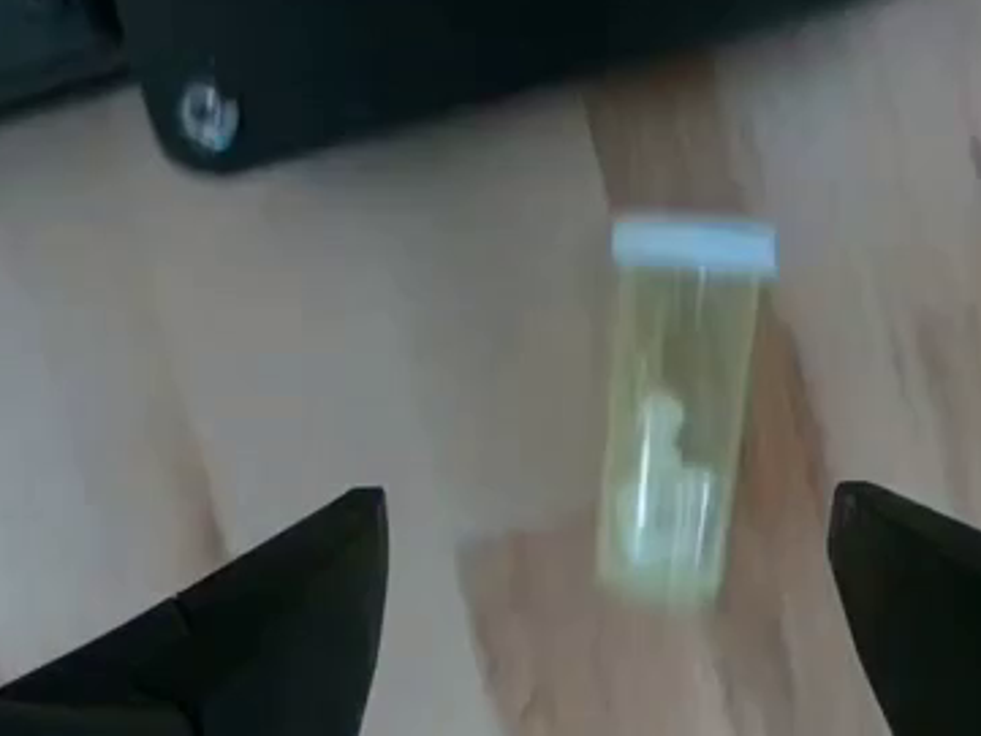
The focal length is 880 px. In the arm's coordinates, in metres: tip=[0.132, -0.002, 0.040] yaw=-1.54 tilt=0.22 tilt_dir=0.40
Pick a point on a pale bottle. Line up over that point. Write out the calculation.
Pale bottle: pixel (683, 408)
Where the gripper would land: (607, 432)
Gap right in the picture ≈ 0.014 m
Gap up in the picture ≈ 0.005 m
Picture right, in the arm's axes = (cos(yaw), sin(yaw)) = (cos(-1.54), sin(-1.54)) = (0.031, -1.000)
Picture up, in the arm's axes = (-sin(yaw), cos(yaw)) = (1.000, 0.031)
Move = gap right × picture right + gap up × picture up = 0.014 × (0.031, -1.000) + 0.005 × (1.000, 0.031) = (0.005, -0.014) m
Goal = tip + move = (0.132, -0.002) + (0.005, -0.014) = (0.137, -0.016) m
Length of the move = √(0.005² + (-0.014)²) = 0.015 m
Lined up before moving (within 0.02 m)? 0.015 < 0.02, so yes
